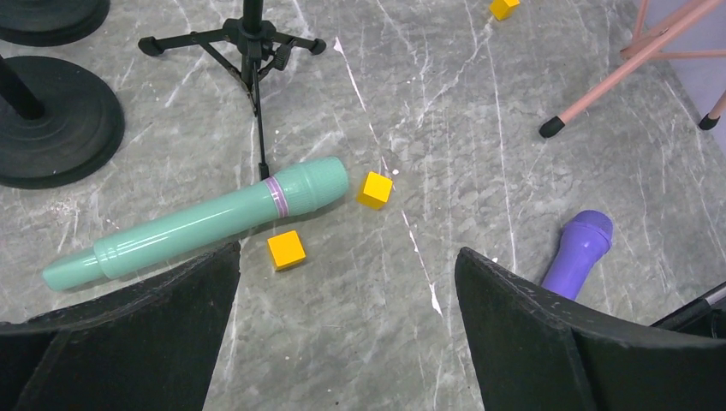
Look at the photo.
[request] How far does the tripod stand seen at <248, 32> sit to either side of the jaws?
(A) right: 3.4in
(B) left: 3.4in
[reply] B
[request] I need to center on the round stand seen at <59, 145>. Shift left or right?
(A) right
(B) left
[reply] B
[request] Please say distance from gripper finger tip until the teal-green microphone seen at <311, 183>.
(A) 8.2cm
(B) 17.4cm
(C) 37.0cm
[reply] B
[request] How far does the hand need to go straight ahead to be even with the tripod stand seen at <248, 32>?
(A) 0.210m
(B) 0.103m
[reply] A
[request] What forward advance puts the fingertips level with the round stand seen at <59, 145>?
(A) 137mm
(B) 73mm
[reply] A
